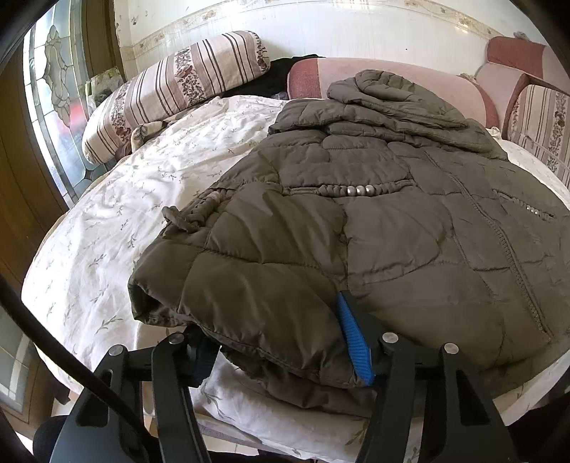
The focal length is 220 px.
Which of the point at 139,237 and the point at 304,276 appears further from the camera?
the point at 139,237

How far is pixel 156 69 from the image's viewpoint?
55.0 cm

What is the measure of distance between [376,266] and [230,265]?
82 millimetres

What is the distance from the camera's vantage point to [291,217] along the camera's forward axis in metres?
0.142

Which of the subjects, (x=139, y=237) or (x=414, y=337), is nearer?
(x=414, y=337)

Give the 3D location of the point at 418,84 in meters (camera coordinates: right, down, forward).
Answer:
(0.444, -0.506, 0.487)

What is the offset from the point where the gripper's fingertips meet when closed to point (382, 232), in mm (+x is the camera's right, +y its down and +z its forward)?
(68, -39, 8)

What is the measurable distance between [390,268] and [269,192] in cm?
9.8

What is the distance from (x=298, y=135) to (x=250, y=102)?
0.449m

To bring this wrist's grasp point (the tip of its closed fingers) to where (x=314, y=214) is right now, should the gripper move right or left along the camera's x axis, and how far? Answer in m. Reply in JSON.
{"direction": "right", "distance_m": 0.021}

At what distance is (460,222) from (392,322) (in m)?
0.108

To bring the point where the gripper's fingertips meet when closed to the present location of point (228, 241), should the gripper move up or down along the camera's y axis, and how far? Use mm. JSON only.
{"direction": "up", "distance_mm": 33}

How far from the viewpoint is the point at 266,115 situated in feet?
1.817

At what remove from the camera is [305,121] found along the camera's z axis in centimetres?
31.7

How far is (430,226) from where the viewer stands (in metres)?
0.134

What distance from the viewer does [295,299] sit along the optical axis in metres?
0.094

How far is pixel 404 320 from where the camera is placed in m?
0.093

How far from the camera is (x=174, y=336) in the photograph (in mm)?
76

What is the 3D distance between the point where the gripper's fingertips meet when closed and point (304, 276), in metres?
0.027

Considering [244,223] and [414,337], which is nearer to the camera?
[414,337]

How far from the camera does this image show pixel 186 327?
8.5 centimetres

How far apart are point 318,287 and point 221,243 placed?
5.5 centimetres

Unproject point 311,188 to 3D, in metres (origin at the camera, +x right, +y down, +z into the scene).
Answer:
(0.026, -0.045, 0.195)

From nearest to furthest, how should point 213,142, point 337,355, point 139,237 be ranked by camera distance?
point 337,355
point 139,237
point 213,142

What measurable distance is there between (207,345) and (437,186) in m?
0.233

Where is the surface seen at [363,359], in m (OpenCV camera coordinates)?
(0.030, 0.045, 0.069)

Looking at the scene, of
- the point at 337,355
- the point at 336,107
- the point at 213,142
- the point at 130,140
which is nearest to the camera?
the point at 337,355
